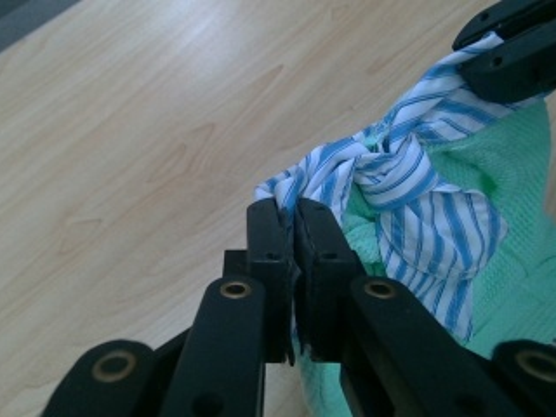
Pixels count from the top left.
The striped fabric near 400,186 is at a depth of 113 millimeters.
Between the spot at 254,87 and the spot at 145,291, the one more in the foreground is the spot at 145,291.
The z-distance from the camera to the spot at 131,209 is 228 millimeters.
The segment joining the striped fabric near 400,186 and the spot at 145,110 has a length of 207 millimeters.
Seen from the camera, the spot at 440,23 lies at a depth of 300 millimeters.
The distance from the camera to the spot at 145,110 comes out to 260 millimeters.
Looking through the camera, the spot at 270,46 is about 288 millimeters away.
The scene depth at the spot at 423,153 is 116 millimeters.
